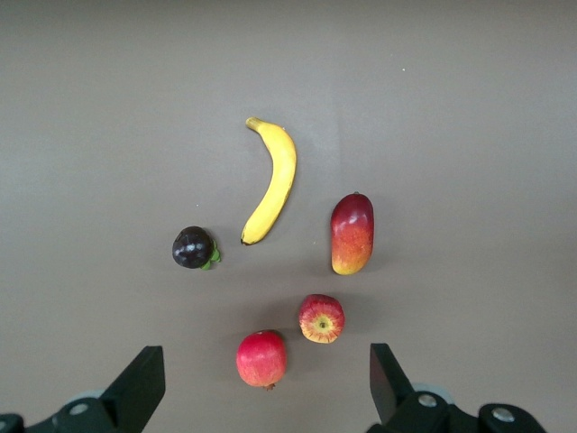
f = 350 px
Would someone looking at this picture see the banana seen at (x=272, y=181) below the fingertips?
no
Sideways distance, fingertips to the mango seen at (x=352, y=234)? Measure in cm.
right: 9.6cm
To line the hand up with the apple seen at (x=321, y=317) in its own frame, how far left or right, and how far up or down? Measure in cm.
right: 5.3cm, down: 10.6cm
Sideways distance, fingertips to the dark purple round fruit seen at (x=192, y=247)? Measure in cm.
left: 13.0cm
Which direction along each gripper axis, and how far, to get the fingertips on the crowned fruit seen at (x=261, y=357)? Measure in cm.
left: 3.4cm, down: 16.5cm, forward: 32.5cm
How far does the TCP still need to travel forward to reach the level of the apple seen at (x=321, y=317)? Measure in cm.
32.7cm
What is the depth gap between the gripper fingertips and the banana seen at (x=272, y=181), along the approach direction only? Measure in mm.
354mm
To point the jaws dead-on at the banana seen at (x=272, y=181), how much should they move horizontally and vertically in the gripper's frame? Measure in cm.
left: 1.7cm, up: 8.8cm
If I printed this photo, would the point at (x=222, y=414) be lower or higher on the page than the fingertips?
lower
